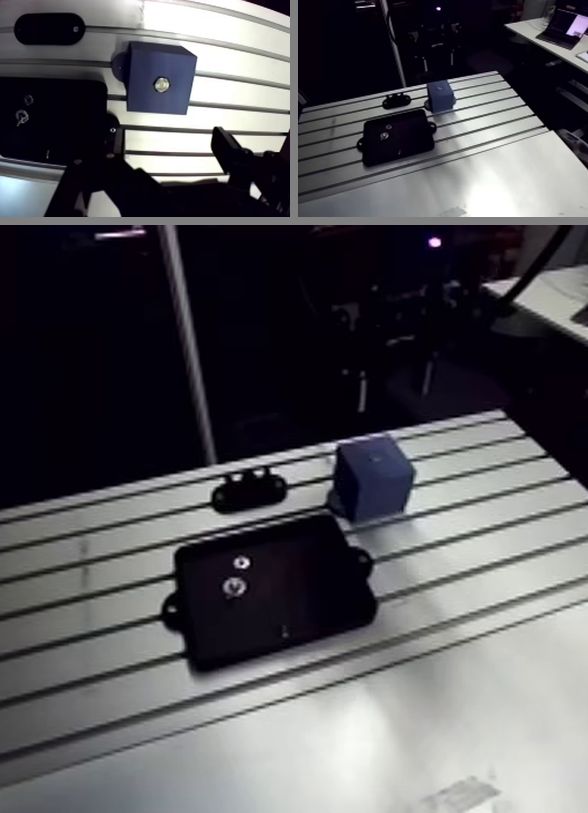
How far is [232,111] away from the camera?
36.0 centimetres

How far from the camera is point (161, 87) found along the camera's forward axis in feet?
0.827

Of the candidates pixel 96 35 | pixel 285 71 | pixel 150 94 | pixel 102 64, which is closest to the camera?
pixel 150 94

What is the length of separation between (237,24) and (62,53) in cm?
25.9

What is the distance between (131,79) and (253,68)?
0.692 ft

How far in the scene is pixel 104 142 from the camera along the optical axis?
35.4 centimetres

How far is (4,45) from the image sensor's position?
275 millimetres

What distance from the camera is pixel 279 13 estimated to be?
28.9cm

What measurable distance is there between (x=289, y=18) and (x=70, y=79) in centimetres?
37.1

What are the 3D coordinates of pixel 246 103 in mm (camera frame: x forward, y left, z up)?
(355, -175, 9)

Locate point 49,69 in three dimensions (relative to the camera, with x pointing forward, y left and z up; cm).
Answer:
(30.1, 14.0, 5.8)

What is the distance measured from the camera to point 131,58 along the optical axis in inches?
9.53

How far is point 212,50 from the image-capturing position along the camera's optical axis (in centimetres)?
31.0

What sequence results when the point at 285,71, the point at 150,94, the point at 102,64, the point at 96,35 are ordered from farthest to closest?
the point at 285,71 > the point at 102,64 > the point at 96,35 > the point at 150,94

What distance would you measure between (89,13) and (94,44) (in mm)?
44

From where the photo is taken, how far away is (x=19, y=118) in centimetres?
32.1

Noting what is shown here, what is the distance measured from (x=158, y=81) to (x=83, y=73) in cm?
12.2

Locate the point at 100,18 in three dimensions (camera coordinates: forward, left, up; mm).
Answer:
(277, 58, 121)

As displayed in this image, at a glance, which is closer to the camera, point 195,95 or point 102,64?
point 102,64

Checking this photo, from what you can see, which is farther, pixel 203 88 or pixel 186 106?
pixel 203 88

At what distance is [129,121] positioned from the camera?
1.151ft

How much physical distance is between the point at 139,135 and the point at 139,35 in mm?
160

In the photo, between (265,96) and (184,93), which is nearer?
(184,93)
